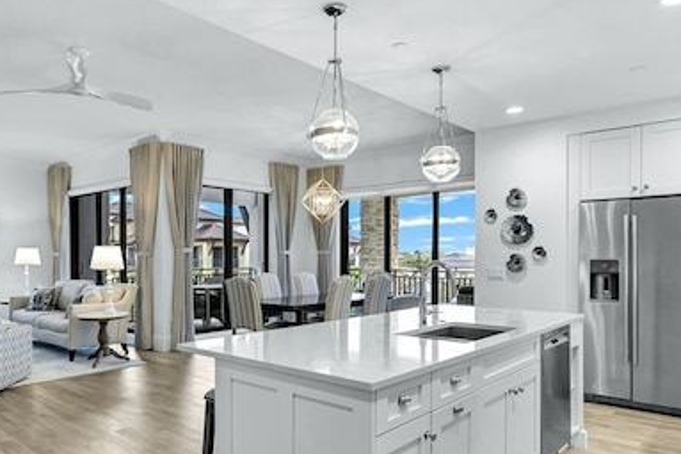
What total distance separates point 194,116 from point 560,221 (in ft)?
12.0

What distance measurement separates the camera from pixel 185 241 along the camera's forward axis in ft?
22.6

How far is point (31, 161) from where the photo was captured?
26.6 feet

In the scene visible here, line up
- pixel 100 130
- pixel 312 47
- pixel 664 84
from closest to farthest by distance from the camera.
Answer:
pixel 312 47 → pixel 664 84 → pixel 100 130

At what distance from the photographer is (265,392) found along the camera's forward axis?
2.00 metres

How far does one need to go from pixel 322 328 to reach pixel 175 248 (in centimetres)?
442

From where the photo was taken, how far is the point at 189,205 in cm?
690

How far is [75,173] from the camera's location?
321 inches

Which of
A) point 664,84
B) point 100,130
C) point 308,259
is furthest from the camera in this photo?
point 308,259

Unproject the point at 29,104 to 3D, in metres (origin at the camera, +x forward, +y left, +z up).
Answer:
(5.17, 3.03, 1.20)

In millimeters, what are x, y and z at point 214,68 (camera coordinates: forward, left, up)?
(4361, 997, 1226)

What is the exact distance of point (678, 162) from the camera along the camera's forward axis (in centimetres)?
484

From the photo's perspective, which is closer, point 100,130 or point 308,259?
point 100,130

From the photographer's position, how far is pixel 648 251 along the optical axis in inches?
192

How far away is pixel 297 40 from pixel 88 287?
456 cm

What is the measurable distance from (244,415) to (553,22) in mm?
2660

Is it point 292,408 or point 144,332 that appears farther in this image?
point 144,332

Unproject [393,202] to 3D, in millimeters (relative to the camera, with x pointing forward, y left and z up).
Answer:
(8364, -728, 343)

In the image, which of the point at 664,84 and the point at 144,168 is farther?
the point at 144,168

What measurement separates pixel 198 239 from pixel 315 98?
141 inches

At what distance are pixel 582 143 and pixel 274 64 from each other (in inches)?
109

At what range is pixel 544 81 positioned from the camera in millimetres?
4317

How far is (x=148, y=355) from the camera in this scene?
6.25m
